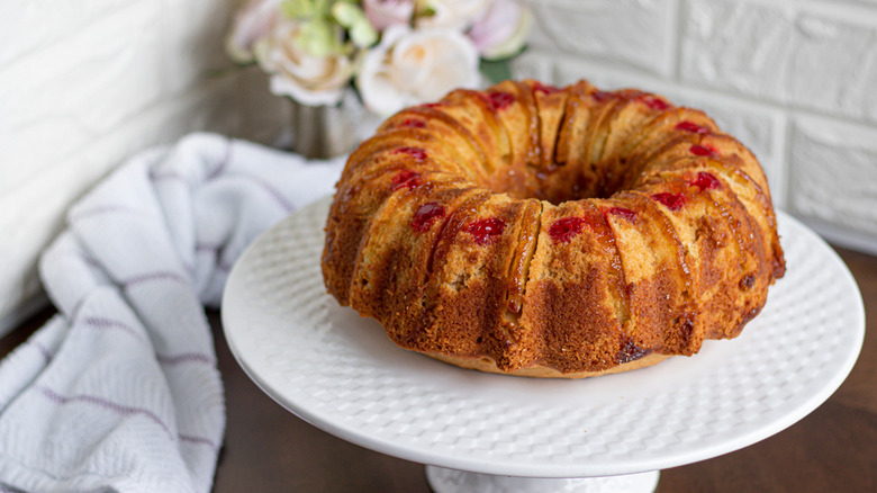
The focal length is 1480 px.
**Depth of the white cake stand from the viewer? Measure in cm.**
I'd estimate 73.2 cm.

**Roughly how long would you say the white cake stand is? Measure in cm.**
I'd put the white cake stand at 30.0 cm.

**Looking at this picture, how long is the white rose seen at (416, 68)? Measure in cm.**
8.7 cm, roughly.

